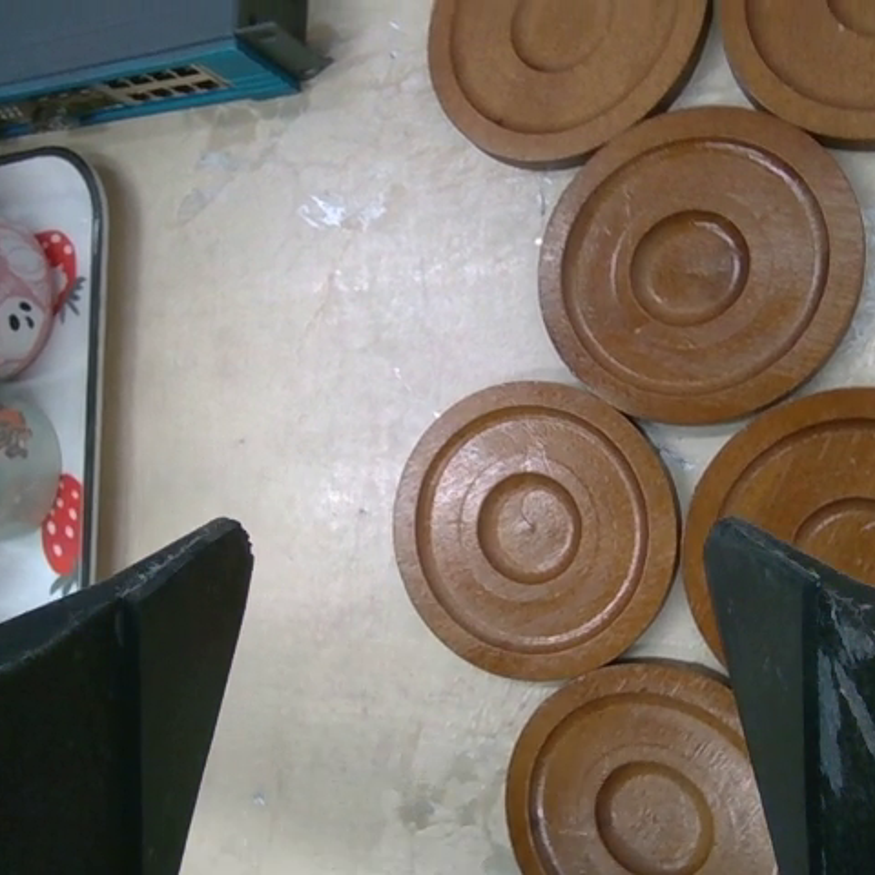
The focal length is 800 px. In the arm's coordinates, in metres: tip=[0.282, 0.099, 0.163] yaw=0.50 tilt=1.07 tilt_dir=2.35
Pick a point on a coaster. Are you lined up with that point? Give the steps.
Coaster: at (536, 511)
Going straight down, the gripper lands at: (659, 534)
Offset right in the image ~ -0.045 m
Offset up in the image ~ 0.009 m
Image right, in the arm's axes = (cos(yaw), sin(yaw)) = (cos(0.50), sin(0.50)) = (0.878, 0.479)
Image up, in the arm's axes = (-sin(yaw), cos(yaw)) = (-0.479, 0.878)
Move = offset right * image right + offset up * image up = -0.045 * (0.878, 0.479) + 0.009 * (-0.479, 0.878) = (-0.044, -0.014) m
Goal = tip + move = (0.282, 0.099) + (-0.044, -0.014) = (0.238, 0.085) m
Distance to move = sqrt((-0.044)**2 + (-0.014)**2) = 0.046 m
Lined up (within 0.02 m)? 0.046 >= 0.02, so no
